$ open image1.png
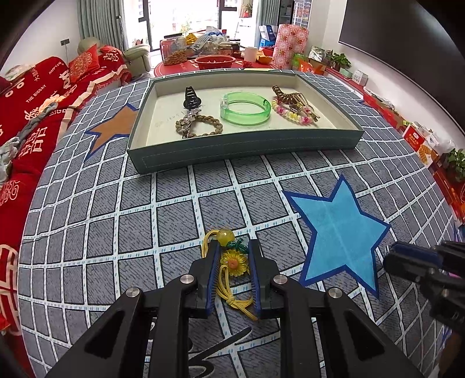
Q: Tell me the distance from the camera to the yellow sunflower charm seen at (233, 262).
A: approx. 11.9 centimeters
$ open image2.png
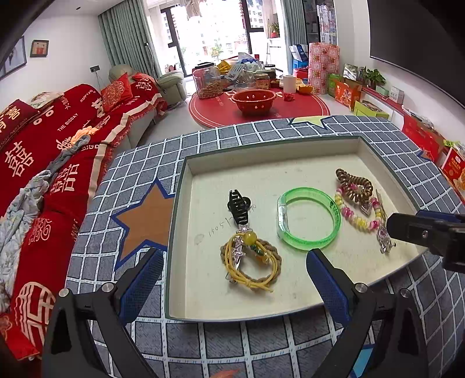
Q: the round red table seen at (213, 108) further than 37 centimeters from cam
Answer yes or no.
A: yes
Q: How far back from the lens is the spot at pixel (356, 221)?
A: approx. 16.8 centimeters
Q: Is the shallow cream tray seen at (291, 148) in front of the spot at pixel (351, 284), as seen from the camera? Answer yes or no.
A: no
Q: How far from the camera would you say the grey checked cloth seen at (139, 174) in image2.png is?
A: approx. 30.3 centimeters
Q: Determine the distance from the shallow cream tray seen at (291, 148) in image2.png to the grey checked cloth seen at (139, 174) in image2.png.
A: approx. 27.1 centimeters
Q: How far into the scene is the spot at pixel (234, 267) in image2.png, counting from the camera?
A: approx. 15.1 centimeters
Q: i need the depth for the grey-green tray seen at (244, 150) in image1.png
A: approx. 17.9 centimeters
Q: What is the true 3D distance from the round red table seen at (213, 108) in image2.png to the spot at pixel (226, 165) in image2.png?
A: approx. 64.9 centimeters
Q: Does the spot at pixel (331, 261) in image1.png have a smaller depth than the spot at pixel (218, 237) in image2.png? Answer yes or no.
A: yes
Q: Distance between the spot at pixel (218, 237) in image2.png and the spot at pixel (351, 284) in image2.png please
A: approx. 14.7 centimeters
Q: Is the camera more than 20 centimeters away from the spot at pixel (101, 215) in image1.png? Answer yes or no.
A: no
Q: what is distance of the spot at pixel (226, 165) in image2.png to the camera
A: approx. 26.1 centimeters
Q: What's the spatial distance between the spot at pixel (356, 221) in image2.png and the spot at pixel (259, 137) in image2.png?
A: approx. 22.9 centimeters
